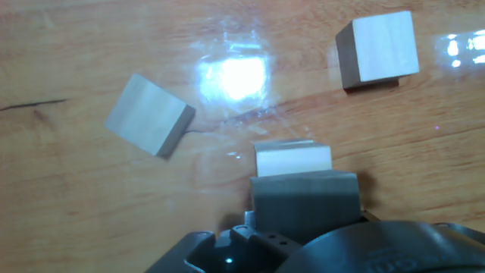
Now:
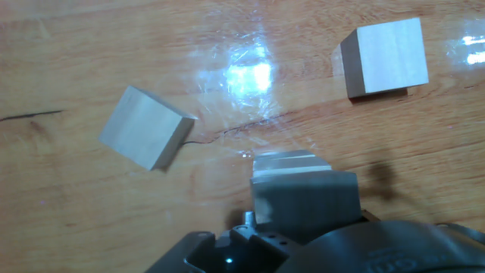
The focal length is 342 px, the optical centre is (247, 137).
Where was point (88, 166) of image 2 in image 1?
[90, 154]
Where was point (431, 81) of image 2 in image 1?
[421, 72]
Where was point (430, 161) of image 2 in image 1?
[421, 148]
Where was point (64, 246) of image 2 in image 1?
[65, 234]
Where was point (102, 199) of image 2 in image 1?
[105, 186]
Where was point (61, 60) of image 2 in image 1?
[65, 50]
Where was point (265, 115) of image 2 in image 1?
[264, 105]
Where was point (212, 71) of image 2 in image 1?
[213, 62]
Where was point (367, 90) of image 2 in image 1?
[362, 79]
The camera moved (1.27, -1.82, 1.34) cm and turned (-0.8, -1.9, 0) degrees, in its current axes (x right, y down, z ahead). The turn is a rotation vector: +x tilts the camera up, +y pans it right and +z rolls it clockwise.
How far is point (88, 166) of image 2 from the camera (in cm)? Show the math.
In image 1: (90, 154)
Lens distortion: small
Without the rotation = (90, 154) rotated by (0.8, 1.9, 0) degrees = (104, 149)
Disparity in y = 149 - 166 = -17 px
Pixels from centre = 149 - 137 = 12 px
Depth = (focal length · move down - pixels from centre · move ahead) / disparity = (342 · (-1.82) - 12 · 1.34) / (-17) = (-622.44 - 16.08) / (-17) = -638.52 / (-17) = 37.6 cm
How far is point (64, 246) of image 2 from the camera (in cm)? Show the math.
In image 1: (65, 234)
Lens distortion: small
Without the rotation = (65, 234) rotated by (0.8, 1.9, 0) degrees = (80, 227)
Disparity in y = 227 - 246 = -19 px
Pixels from centre = 227 - 137 = 90 px
Depth = (focal length · move down - pixels from centre · move ahead) / disparity = (342 · (-1.82) - 90 · 1.34) / (-19) = (-622.44 - 120.6) / (-19) = -743.04 / (-19) = 39.1 cm
